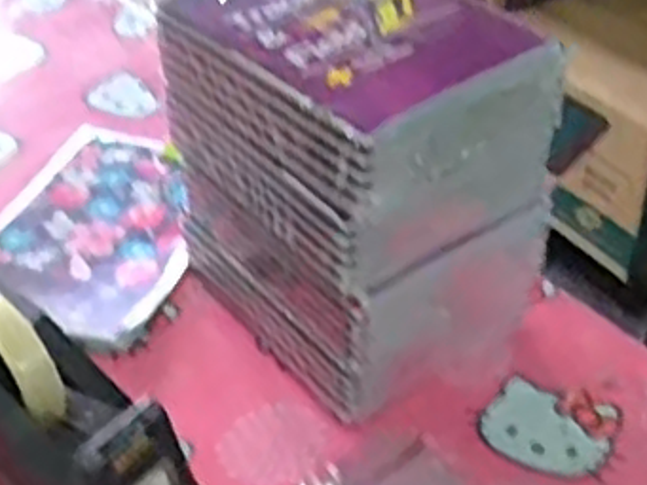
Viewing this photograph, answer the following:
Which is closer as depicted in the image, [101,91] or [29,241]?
[29,241]

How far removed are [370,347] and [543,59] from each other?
193 millimetres

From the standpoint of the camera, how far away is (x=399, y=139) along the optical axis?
547mm

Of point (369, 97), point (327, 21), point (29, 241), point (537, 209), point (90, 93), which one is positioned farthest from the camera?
point (90, 93)

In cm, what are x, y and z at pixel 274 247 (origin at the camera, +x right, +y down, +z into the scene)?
(-3.0, 0.3, 65.6)

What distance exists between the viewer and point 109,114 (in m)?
0.961

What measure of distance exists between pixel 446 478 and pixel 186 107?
275mm

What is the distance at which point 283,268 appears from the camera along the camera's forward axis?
0.660 metres

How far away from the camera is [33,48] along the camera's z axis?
41.55 inches

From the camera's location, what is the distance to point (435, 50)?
59.4cm

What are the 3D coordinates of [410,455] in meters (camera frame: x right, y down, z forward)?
(0.053, 0.128, 0.653)

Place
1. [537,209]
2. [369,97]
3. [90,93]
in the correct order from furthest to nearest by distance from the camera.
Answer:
[90,93], [537,209], [369,97]

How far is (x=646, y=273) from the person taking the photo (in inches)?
70.13

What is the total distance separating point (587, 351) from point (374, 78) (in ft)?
0.846

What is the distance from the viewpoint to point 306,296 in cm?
65.0

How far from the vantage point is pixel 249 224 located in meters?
0.668

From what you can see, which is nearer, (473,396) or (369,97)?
(369,97)

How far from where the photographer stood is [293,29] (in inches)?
24.18

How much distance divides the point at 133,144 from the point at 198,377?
26.7cm

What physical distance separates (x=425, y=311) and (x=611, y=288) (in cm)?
127.5

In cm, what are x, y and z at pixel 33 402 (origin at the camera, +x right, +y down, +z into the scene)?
(-15.8, 8.7, 59.0)

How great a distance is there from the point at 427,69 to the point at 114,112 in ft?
1.490

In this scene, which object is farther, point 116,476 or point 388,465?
point 388,465
